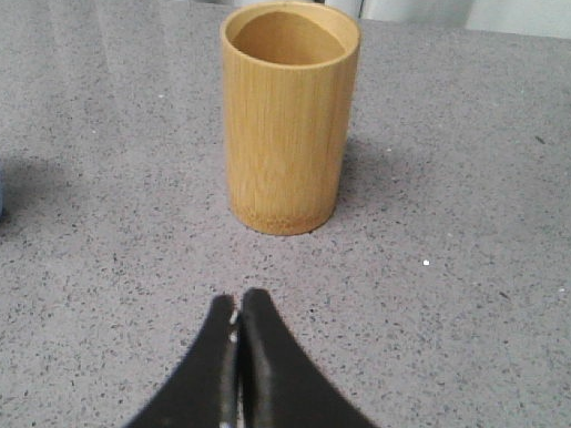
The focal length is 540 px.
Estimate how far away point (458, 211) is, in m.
0.380
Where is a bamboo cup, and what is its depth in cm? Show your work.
Position in the image: (291, 52)
Opposite edges: (290, 1), (290, 234)
Size in pixels = 234 - 1 = 233 px
True size: about 14.5 cm
Depth = focal length * true size / size in pixels = 540 * 14.5 / 233 = 33.6 cm
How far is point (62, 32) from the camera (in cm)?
57.4
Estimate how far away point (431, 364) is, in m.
0.294
